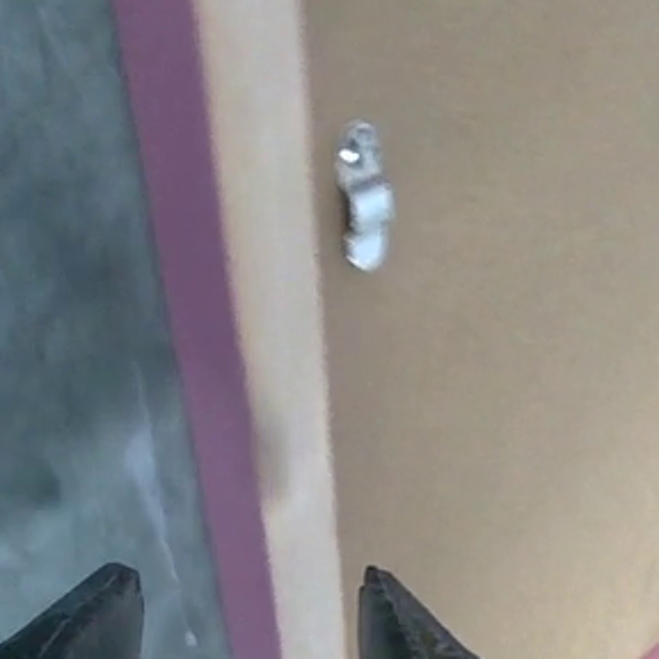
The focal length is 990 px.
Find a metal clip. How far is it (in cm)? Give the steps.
Location: (358, 156)
Edge pixels: (357, 121), (374, 269)
Apparent size = sqrt((374 - 357)**2 + (269 - 121)**2) = 149 px
Physical size ~ 2.4 cm
Depth = focal length * physical size / apparent size = 990 * 2.4 / 149 = 15.9 cm
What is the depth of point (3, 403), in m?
0.144
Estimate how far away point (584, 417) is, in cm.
23.1
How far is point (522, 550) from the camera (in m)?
0.239
